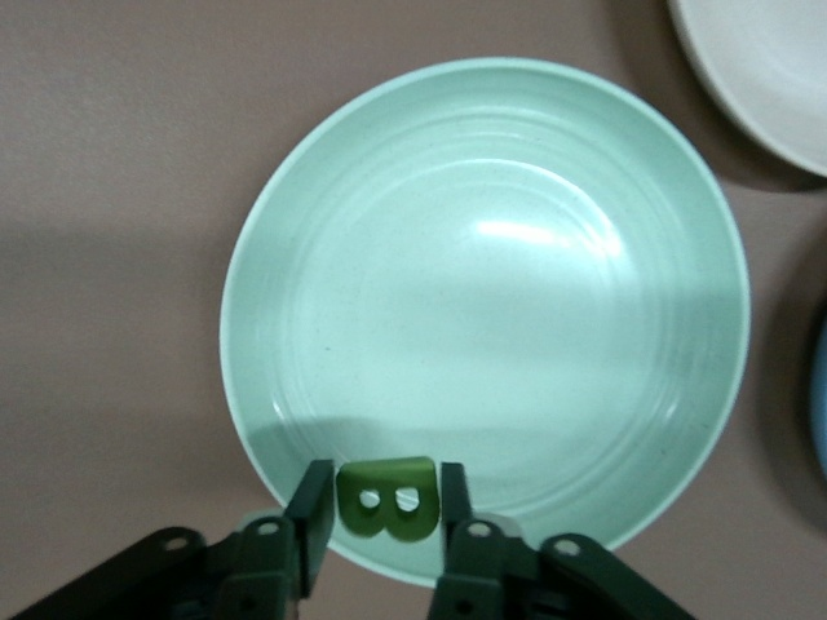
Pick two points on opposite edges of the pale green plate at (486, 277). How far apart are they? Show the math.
True size: about 18.7 cm
Edge pixels: (235, 250), (747, 338)
Size in pixels = sqrt((747 - 235)^2 + (338 - 250)^2) = 520 px
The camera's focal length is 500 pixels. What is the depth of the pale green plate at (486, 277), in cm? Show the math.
Depth = focal length * true size / size in pixels = 500 * 18.7 / 520 = 18.0 cm
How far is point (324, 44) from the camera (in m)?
0.19
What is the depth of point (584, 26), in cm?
19.6
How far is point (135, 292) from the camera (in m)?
0.19
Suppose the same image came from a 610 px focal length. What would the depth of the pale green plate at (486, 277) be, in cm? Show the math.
Depth = focal length * true size / size in pixels = 610 * 18.7 / 520 = 21.9 cm
